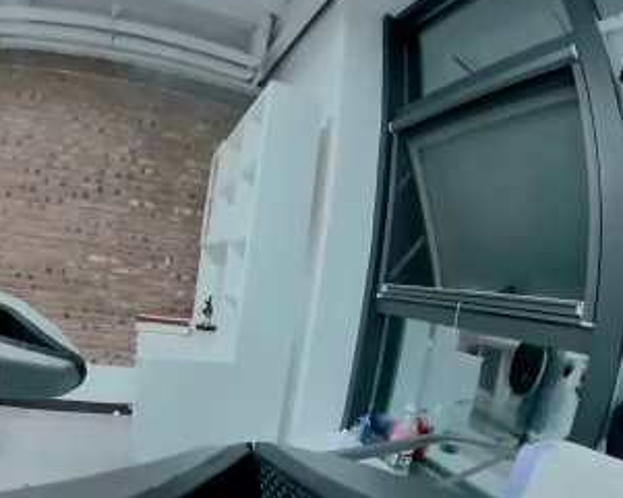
In this image, the depth of point 524,368 is roughly three feet.
In this image, the depth of point 156,153 is roughly seven feet.
In this image, the depth of point 297,34 is roughly six feet.
In this image, the depth of point 435,207 is roughly five feet.
In this image, the depth of point 419,151 is roughly five feet.
